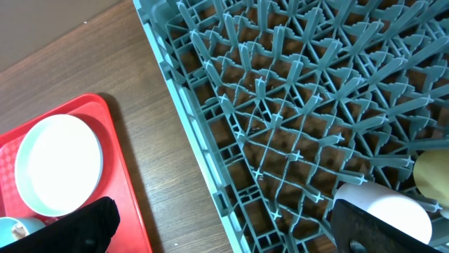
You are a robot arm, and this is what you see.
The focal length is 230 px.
The gap between the jaw tips and the red tray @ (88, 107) is about 43.9 cm.
